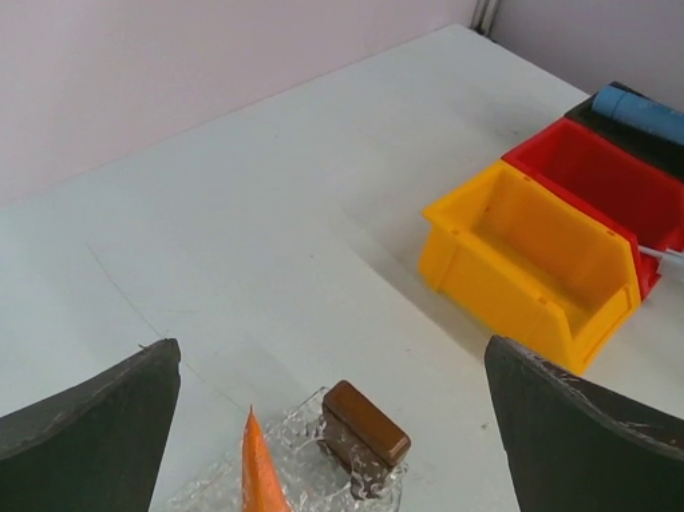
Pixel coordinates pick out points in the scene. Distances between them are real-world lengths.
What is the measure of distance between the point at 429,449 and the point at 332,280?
0.174 meters

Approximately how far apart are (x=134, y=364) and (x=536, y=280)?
45.6 cm

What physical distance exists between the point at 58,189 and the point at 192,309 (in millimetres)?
206

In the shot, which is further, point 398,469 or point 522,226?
point 522,226

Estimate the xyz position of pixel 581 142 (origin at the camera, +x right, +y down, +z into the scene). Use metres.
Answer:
(0.253, -0.120, 0.556)

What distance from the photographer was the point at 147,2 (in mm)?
483

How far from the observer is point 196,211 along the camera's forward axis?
52.4 centimetres

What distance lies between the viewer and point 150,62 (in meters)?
0.520

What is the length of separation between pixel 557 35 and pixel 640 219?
16.49 inches

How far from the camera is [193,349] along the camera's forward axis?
42.4 cm

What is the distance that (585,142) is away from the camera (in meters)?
0.553

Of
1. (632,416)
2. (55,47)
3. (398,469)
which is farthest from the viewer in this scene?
(55,47)

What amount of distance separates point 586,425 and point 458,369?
0.358 m

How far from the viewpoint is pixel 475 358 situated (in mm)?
447

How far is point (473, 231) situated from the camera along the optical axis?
544 mm

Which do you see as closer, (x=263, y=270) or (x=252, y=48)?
(x=263, y=270)

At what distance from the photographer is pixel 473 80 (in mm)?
750

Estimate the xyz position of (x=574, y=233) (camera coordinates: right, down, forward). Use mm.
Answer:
(211, -20, 473)

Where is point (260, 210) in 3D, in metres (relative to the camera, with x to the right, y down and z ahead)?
(-0.083, -0.046, 0.535)

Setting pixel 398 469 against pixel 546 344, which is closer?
pixel 398 469

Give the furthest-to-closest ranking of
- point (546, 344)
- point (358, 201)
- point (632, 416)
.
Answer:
1. point (358, 201)
2. point (546, 344)
3. point (632, 416)

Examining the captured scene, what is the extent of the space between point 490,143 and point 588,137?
0.129m

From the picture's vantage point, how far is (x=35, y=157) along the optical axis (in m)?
0.491
